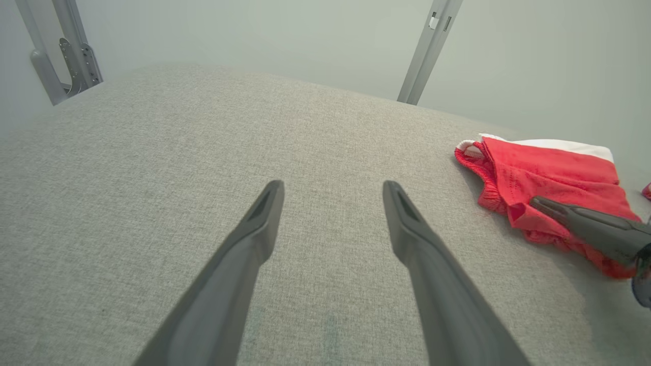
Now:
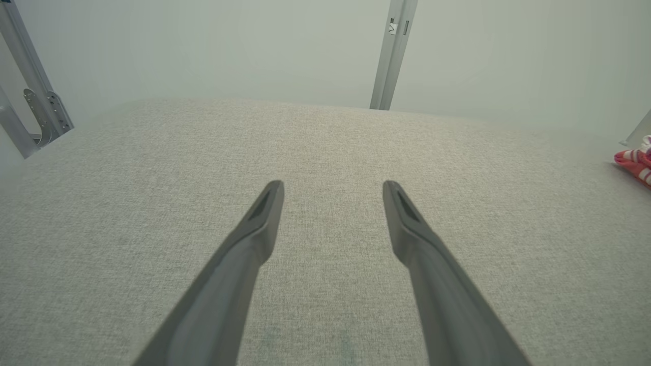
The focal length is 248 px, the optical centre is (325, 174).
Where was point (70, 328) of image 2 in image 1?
[92, 271]
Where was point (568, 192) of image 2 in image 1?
hidden
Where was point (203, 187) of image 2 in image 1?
[230, 154]
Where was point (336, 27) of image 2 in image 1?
[376, 13]
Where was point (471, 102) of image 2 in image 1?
[502, 110]
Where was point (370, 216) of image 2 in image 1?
hidden
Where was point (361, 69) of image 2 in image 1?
[394, 61]
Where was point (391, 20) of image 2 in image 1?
[433, 14]
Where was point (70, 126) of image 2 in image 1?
[99, 80]
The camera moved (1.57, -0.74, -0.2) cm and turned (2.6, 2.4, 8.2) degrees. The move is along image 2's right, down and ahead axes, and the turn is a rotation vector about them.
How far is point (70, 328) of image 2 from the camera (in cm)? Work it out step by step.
In image 1: (92, 271)
Lens distortion: too large to triangulate
Depth by eye ≈ 14.4 cm
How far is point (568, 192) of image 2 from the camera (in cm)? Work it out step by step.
In image 1: hidden, so can't triangulate
Depth by eye ≈ 29.6 cm
